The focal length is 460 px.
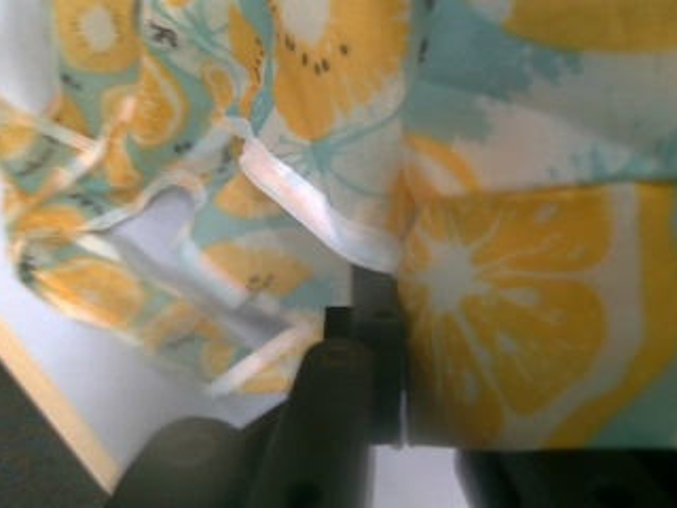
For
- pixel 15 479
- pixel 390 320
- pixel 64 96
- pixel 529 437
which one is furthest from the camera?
pixel 15 479

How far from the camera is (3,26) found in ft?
0.805

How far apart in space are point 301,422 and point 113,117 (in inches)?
8.90

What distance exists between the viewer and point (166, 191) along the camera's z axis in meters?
0.248

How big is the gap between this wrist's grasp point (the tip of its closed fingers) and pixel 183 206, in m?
0.170

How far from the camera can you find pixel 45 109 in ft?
0.807

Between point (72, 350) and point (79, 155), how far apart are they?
102 millimetres

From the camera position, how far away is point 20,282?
0.246 m

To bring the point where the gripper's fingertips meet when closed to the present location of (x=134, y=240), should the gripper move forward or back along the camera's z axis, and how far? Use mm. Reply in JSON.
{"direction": "forward", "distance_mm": 136}

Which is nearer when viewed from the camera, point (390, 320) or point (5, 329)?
point (390, 320)

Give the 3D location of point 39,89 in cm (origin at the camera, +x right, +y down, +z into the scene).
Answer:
(-15.8, -8.7, 24.7)

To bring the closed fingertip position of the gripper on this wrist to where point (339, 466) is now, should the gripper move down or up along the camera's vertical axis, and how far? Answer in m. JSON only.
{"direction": "down", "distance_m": 0.017}

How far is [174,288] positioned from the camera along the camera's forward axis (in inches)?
9.75

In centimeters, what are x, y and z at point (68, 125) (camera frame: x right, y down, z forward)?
(-13.9, -6.6, 24.2)

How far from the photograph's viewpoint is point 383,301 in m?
0.090

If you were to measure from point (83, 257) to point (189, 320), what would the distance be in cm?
6.4

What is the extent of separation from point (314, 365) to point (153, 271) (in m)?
0.201

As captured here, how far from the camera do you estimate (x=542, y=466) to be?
0.167ft

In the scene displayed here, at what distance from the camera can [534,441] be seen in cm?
5.9

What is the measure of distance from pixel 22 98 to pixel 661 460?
30.1 cm

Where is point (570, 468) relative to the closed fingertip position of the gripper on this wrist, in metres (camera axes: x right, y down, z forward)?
(0.013, 0.018, -0.062)

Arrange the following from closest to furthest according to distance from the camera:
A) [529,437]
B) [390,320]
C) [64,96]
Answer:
[529,437] → [390,320] → [64,96]

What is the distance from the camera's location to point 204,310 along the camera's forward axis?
24.6 centimetres

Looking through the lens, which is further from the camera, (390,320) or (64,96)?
(64,96)

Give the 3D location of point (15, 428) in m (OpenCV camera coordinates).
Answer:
(-0.242, 0.131, 0.352)

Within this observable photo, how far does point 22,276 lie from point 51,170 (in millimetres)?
57

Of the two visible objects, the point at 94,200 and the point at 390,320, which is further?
the point at 94,200
